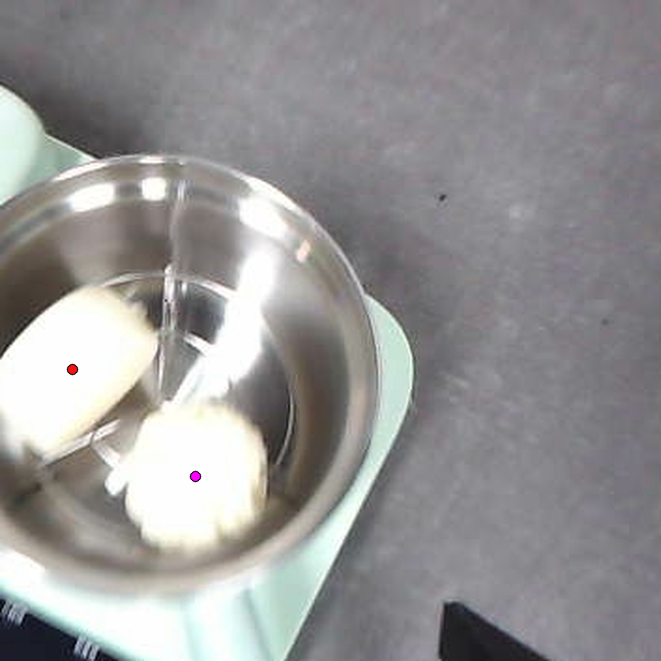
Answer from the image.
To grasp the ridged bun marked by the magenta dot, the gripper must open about 49 mm.
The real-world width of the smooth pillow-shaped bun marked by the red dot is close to 43 mm.
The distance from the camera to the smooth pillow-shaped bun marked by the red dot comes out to 291 mm.
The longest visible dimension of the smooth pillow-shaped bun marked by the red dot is 64 mm.
